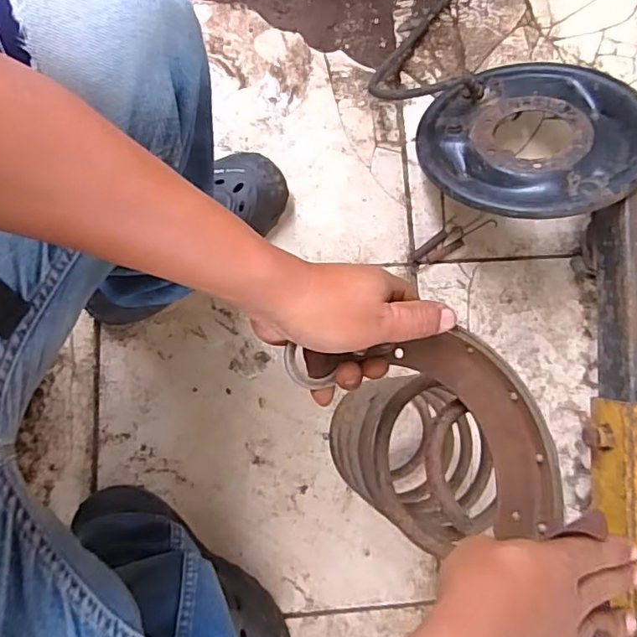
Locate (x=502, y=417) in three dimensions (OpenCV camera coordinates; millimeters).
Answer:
(129, 65, 398)

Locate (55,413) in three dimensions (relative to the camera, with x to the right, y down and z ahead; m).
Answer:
(-0.314, 0.106, 0.701)

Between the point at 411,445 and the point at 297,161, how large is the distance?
0.394 m

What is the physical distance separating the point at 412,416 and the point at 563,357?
0.210 metres

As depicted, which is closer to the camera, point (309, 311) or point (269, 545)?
point (309, 311)

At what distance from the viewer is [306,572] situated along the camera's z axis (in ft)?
2.320

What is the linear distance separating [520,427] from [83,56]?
1.177 feet

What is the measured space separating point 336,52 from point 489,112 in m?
0.235

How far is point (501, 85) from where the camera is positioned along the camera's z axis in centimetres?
69.7

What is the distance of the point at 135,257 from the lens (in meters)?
0.299

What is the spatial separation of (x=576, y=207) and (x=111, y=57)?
47.5cm

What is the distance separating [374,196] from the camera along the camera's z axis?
2.408ft

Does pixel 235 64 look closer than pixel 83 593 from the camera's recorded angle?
No

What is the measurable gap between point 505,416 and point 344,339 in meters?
0.138

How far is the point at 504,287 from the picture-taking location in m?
0.725

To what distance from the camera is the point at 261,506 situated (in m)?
0.706

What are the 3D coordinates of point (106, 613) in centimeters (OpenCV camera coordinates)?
(-12.2, 16.5, 35.5)

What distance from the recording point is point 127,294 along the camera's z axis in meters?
0.584

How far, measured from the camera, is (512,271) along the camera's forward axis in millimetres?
727

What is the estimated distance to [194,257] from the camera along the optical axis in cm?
30.3
